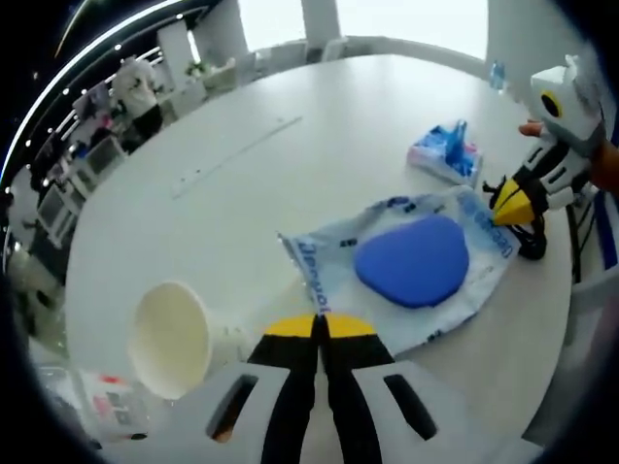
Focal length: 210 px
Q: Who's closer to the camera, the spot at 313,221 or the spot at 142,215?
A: spot at 313,221
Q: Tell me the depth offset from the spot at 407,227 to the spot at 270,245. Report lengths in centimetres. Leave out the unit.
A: 3.8
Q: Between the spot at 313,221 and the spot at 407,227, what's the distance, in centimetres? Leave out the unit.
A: 9.6
